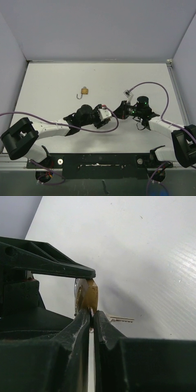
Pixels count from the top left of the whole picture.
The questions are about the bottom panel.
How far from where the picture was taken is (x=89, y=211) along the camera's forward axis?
356mm

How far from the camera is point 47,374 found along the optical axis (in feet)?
0.09

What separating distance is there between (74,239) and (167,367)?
1.268 ft

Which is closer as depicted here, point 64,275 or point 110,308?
point 64,275

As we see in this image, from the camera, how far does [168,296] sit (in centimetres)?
20.4

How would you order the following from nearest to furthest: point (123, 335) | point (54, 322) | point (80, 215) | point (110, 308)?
point (123, 335) → point (54, 322) → point (110, 308) → point (80, 215)

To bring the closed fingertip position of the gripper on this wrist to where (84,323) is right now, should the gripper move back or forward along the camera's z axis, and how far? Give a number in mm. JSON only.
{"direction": "back", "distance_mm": 47}

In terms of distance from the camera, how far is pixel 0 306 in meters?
0.17

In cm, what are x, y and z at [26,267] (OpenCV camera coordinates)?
(-6.1, -2.3, 13.5)

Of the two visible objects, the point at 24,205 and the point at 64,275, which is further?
the point at 24,205

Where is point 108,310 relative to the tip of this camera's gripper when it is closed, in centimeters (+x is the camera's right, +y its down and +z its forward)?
(2.2, 0.9, 12.1)

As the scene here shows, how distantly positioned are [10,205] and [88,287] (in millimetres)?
657

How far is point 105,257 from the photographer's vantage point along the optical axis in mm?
295

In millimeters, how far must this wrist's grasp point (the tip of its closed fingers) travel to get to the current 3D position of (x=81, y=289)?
28

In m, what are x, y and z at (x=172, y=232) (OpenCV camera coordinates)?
(0.100, -0.082, 0.214)

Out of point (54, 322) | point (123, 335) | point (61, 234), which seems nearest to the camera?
point (123, 335)

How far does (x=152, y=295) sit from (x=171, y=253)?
6.1 centimetres

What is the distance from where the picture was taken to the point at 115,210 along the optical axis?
11.66 inches

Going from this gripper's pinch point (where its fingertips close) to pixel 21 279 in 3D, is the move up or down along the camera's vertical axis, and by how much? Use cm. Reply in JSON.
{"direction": "up", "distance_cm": 3.5}

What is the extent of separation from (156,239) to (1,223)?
0.65m

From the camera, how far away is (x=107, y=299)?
276mm

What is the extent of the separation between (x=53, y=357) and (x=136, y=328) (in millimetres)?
212

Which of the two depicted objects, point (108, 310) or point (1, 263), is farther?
point (108, 310)

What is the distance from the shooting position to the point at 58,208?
18.46 inches

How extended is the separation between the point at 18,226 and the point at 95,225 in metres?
0.49

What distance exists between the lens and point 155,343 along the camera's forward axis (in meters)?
0.03

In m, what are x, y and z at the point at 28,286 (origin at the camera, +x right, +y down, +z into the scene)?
(-0.081, -0.009, 0.183)
